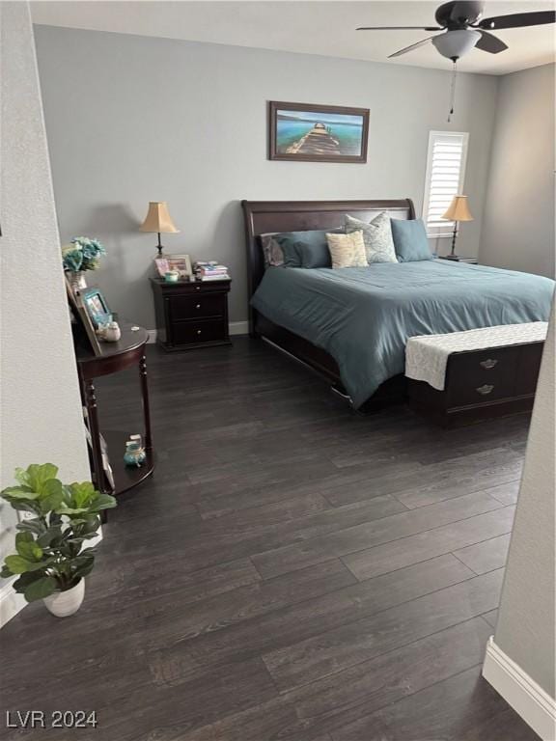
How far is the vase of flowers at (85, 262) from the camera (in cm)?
229.3
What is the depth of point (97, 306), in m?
2.39
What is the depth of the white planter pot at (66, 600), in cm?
178.9
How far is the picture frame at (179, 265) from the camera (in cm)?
491.0
